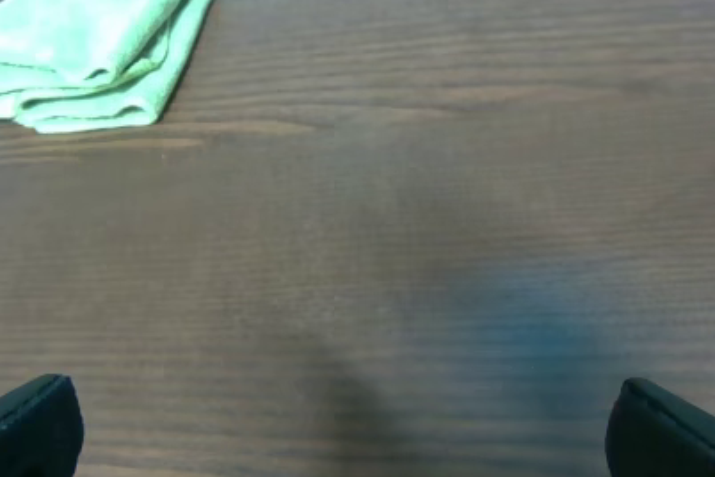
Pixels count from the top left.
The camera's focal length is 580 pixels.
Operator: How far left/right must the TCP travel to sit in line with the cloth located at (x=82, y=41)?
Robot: Left 15.2 cm.
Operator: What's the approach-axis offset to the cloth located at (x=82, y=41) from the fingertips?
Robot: 27.6 cm.
